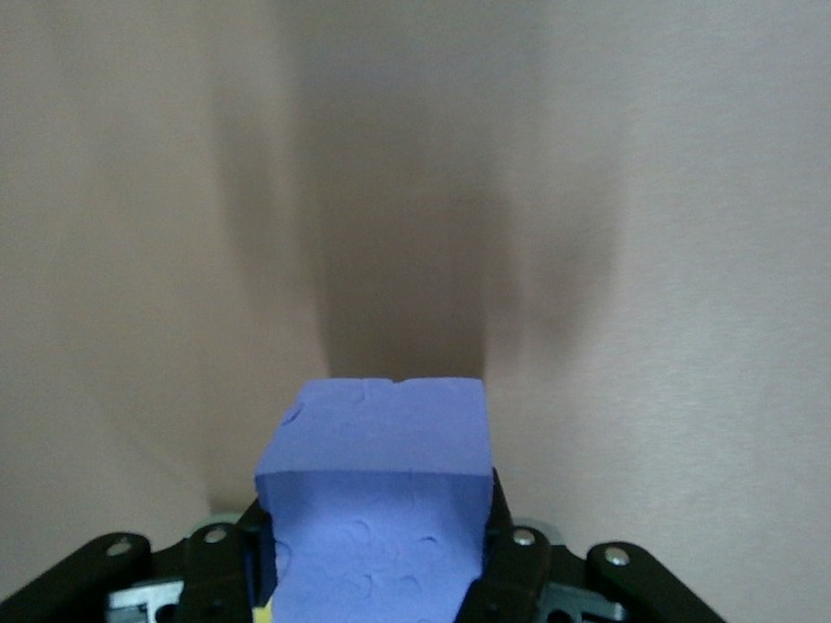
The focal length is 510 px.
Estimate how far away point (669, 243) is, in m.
0.159
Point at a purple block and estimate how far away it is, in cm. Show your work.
Position in the image: (377, 467)
Edge pixels: (260, 500), (490, 500)
Size in pixels = 490 - 260 = 230 px
Real size ≈ 5.7 cm
Distance = focal length * real size / size in pixels = 510 * 5.7 / 230 = 12.6 cm
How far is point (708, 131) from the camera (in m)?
0.148
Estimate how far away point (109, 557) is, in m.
0.103
